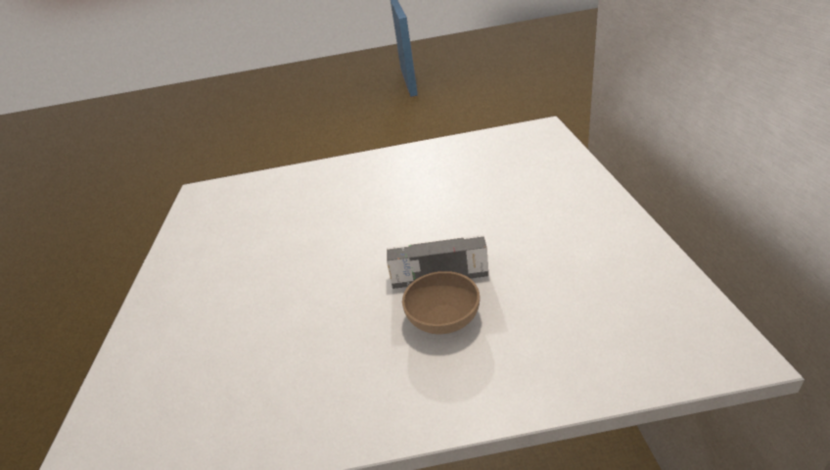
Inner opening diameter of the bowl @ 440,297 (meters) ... 0.113 m
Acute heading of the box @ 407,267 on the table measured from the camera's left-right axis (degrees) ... 2 deg
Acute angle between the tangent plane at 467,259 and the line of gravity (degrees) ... 0 deg
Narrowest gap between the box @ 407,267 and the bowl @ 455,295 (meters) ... 0.024 m
